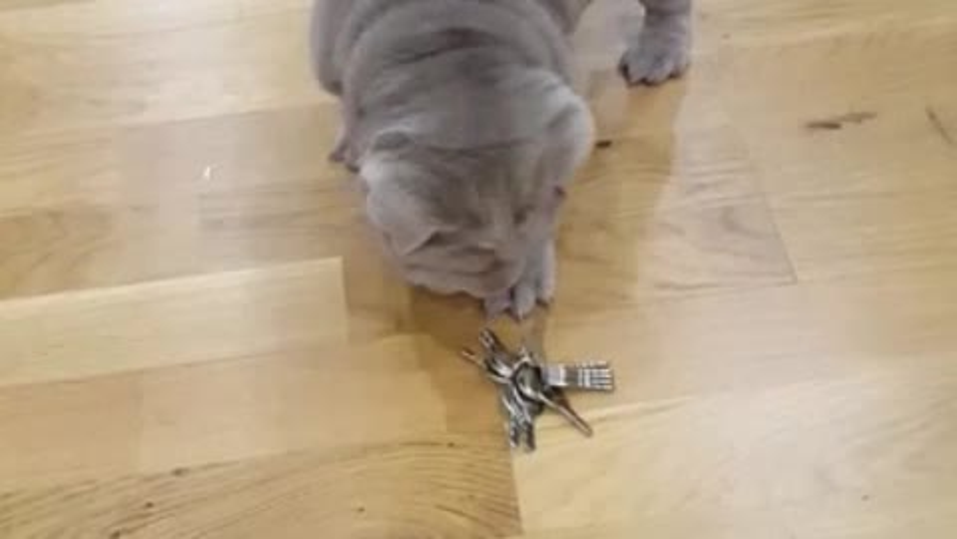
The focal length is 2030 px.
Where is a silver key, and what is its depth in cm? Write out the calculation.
Pixel: (547, 396)
Endpoints: (517, 368), (591, 434)
Size in the image = √((591 − 517)² + (434 − 368)²) = 99 px
Real size ≈ 6.2 cm
Distance from the camera = focal length × real size / size in the image = 2030 × 6.2 / 99 = 127.1 cm
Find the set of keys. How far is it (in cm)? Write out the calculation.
Pixel: (535, 386)
Endpoints: (463, 356), (613, 390)
Size in the image = √((613 − 463)² + (390 − 356)²) = 154 px
Real size ≈ 9.6 cm
Distance from the camera = focal length × real size / size in the image = 2030 × 9.6 / 154 = 126.5 cm
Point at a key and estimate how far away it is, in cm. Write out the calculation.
Pixel: (579, 376)
Endpoints: (543, 374), (613, 378)
Size in the image = √((613 − 543)² + (378 − 374)²) = 70 px
Real size ≈ 4.4 cm
Distance from the camera = focal length × real size / size in the image = 2030 × 4.4 / 70 = 127.6 cm
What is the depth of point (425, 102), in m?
1.199
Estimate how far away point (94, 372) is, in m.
1.302
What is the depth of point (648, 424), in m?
1.256
